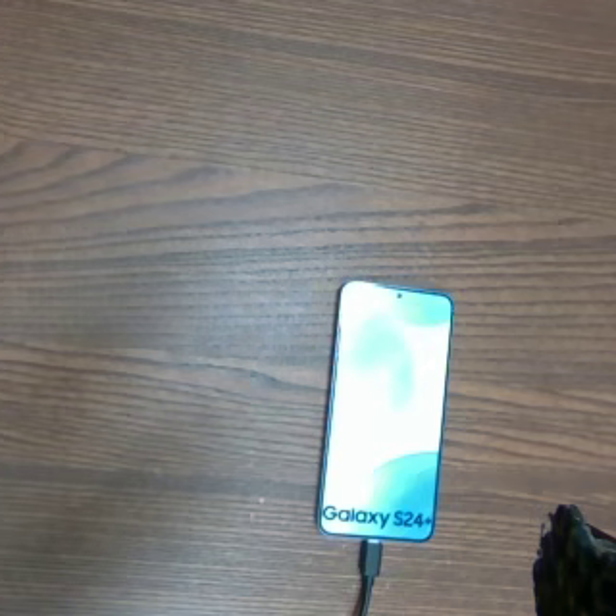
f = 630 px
Judging by the image, how wide do you think the phone is?
Approximately 74 mm.

What is the longest dimension of the phone?
Approximately 158 mm.

Find the depth of the phone.
Approximately 400 mm.

